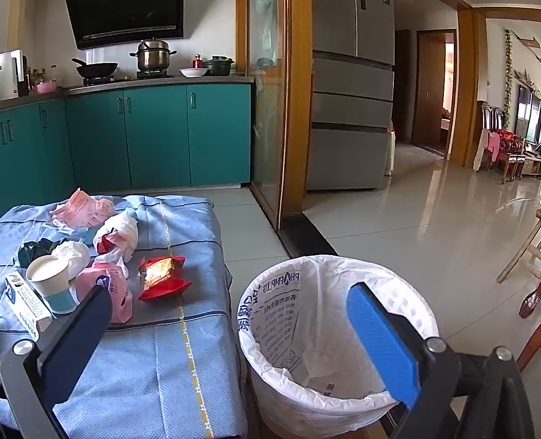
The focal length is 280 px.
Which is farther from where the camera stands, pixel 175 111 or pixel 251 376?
pixel 175 111

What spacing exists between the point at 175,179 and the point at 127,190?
360 millimetres

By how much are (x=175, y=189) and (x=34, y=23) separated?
6.697 feet

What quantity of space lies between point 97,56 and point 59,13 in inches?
24.79

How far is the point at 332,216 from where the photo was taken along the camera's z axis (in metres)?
1.757

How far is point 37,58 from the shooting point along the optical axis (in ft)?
4.870

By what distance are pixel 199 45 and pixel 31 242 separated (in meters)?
2.193

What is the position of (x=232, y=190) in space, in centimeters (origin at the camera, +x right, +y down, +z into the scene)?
(-27.2, -20.3, 199.7)

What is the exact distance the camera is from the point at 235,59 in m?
2.065

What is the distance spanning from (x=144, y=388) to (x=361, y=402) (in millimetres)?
216

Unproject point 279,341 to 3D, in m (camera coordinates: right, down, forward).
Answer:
(0.020, 0.209, 0.456)

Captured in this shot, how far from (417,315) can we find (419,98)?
4.856m

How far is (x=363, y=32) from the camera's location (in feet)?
5.195

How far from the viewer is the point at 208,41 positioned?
1.942 m

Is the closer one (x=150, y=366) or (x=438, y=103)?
(x=150, y=366)

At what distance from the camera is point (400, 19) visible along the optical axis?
12.021 feet

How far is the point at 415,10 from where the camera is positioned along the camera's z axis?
10.673 feet

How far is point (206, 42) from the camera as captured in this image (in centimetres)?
194.1

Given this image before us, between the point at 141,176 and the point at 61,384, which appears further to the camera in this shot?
the point at 141,176

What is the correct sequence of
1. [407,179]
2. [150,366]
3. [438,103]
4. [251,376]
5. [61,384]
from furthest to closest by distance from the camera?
1. [438,103]
2. [407,179]
3. [251,376]
4. [150,366]
5. [61,384]

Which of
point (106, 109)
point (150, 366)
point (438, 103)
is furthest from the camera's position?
point (438, 103)

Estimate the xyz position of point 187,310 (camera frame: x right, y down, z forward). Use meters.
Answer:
(-0.101, 0.115, 0.331)

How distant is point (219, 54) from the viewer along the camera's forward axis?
6.618ft
